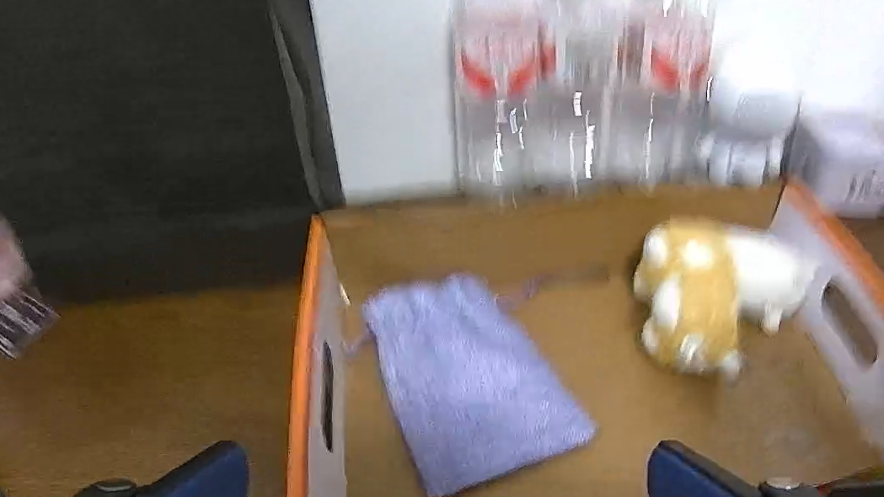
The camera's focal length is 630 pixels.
An arm moving in from the image's right side grabs the first object it reaches horizontally. Which is it, the purple pouch or the yellow-and-white plush toy?
A. the purple pouch
B. the yellow-and-white plush toy
B

After a left-right flip of the picture, where would the purple pouch sit relative to the yellow-and-white plush toy: left or right?
A. right
B. left
A

